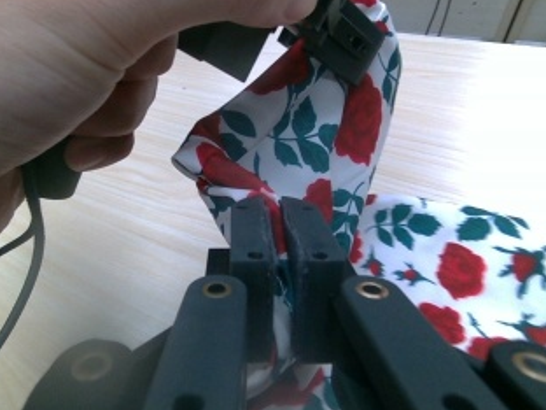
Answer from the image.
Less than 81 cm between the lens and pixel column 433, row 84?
yes
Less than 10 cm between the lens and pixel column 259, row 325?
yes
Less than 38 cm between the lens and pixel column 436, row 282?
yes
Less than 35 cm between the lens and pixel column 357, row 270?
yes
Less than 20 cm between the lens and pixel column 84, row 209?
no
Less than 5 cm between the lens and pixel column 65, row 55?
no
